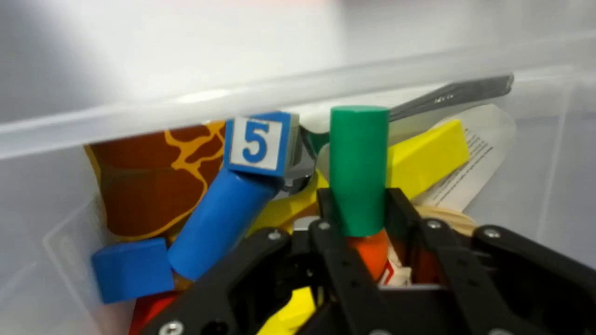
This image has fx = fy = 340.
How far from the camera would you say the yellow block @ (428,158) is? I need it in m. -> roughly 0.192 metres
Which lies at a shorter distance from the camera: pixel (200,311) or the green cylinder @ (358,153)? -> pixel (200,311)
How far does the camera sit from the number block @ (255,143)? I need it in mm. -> roughly 156 millimetres
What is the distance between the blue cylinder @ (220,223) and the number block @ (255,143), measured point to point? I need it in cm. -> roughly 4.4 centimetres
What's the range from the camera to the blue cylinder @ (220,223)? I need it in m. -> roughly 0.168 metres
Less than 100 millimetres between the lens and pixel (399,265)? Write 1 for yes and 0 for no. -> 0
